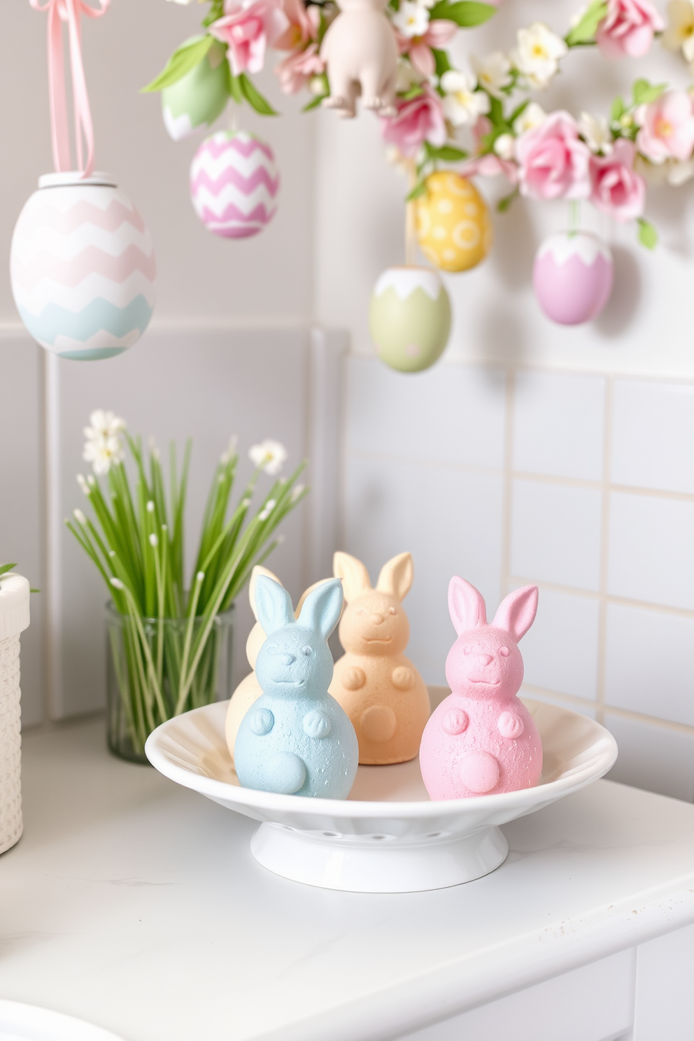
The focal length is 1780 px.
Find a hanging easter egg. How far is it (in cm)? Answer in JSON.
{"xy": [83, 266], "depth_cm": 85.8}
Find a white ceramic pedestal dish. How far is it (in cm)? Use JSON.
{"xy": [378, 809], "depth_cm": 80.7}
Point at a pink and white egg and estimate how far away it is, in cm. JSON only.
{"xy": [234, 183], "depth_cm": 98.3}
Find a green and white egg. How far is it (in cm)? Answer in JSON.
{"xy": [410, 317], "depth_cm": 103.0}
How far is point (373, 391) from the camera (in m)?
1.21
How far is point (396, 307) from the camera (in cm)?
103.4
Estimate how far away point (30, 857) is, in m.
0.90
